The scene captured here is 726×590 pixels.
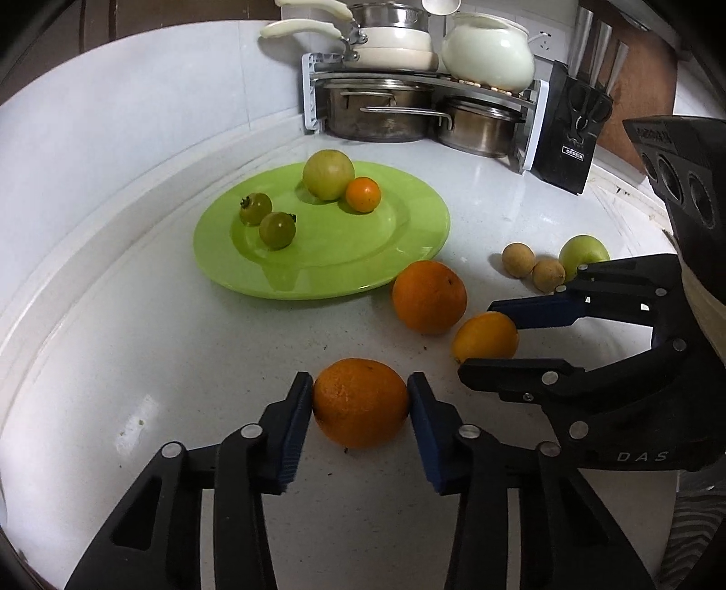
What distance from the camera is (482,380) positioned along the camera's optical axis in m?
0.119

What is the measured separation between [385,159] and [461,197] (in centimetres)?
13.3

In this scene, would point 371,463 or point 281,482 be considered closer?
point 281,482

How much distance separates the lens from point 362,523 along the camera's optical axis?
9.4 centimetres

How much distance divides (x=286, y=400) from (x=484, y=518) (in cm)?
7.4

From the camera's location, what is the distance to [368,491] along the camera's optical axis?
0.104m

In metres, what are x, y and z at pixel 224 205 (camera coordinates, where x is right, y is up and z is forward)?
(-0.130, 0.099, 0.232)

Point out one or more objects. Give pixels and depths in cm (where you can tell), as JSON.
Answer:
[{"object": "knife block", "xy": [574, 136]}, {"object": "smaller yellow-orange fruit", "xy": [486, 336], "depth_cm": 12.6}, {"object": "green plate", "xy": [409, 236], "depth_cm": 20.4}, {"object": "bigger orange", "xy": [429, 295], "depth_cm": 13.6}]

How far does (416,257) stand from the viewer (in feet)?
0.590

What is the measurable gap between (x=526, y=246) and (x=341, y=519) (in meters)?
0.214

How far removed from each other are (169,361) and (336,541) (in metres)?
0.139

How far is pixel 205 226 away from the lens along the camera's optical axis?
20.6cm

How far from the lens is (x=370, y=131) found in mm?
392

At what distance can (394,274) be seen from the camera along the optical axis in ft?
0.543

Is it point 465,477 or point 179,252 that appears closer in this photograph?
point 465,477

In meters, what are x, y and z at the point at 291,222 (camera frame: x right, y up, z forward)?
(-0.051, 0.064, 0.198)

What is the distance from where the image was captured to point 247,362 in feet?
0.480

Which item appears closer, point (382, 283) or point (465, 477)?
point (465, 477)
